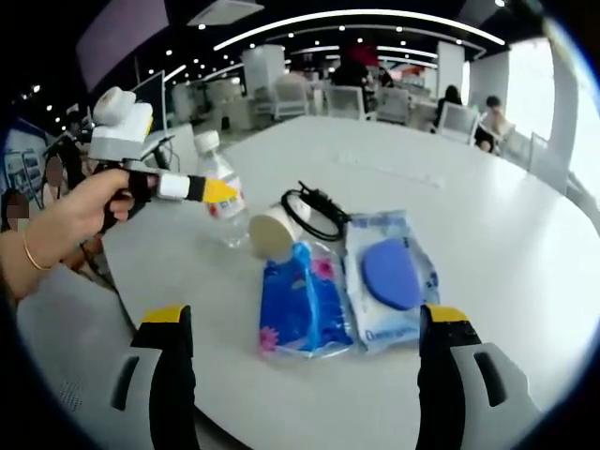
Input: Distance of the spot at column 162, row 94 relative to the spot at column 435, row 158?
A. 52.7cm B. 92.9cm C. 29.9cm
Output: B.
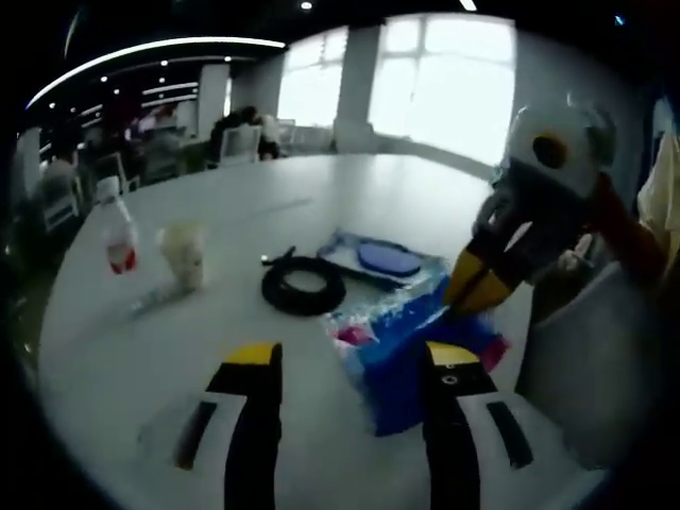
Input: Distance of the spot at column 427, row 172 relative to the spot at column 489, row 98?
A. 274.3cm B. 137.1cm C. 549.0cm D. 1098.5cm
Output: B.
